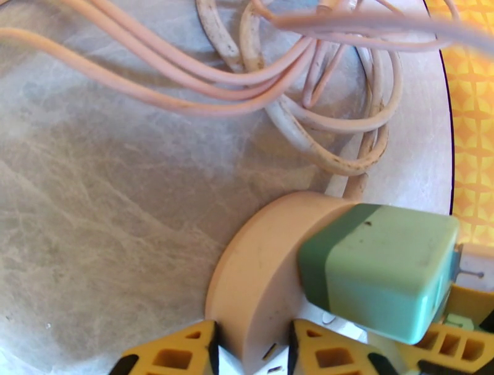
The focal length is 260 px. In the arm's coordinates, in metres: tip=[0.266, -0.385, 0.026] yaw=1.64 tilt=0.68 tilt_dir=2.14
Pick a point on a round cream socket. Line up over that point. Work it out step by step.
Round cream socket: pixel (260, 271)
Spot straight below the gripper: (255, 325)
Gap right in the image: about 0.000 m
Gap up in the image: about 0.025 m
Image right, in the arm's axes = (cos(yaw), sin(yaw)) = (cos(1.64), sin(1.64)) = (-0.069, 0.998)
Image up, in the arm's axes = (-sin(yaw), cos(yaw)) = (-0.998, -0.069)
Move = gap right * image right + gap up * image up = 0.000 * (-0.069, 0.998) + 0.025 * (-0.998, -0.069) = (-0.025, -0.002) m
Target = tip + move = (0.266, -0.385) + (-0.025, -0.002) = (0.241, -0.387) m
Distance to move = sqrt((-0.025)^2 + (-0.002)^2) = 0.025 m
Lined up before moving (within 0.02 m)? 0.025 >= 0.02, so no
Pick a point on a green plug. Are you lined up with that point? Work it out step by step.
Green plug: pixel (380, 271)
Spot straight below the gripper: (255, 325)
Gap right in the image: about 0.013 m
Gap up in the image: about 0.033 m
Image right, in the arm's axes = (cos(yaw), sin(yaw)) = (cos(1.64), sin(1.64)) = (-0.069, 0.998)
Image up, in the arm's axes = (-sin(yaw), cos(yaw)) = (-0.998, -0.069)
Move = gap right * image right + gap up * image up = 0.013 * (-0.069, 0.998) + 0.033 * (-0.998, -0.069) = (-0.034, 0.011) m
Target = tip + move = (0.266, -0.385) + (-0.034, 0.011) = (0.232, -0.374) m
Distance to move = sqrt((-0.034)^2 + 0.011^2) = 0.036 m
Lined up (within 0.02 m)? 0.036 >= 0.02, so no
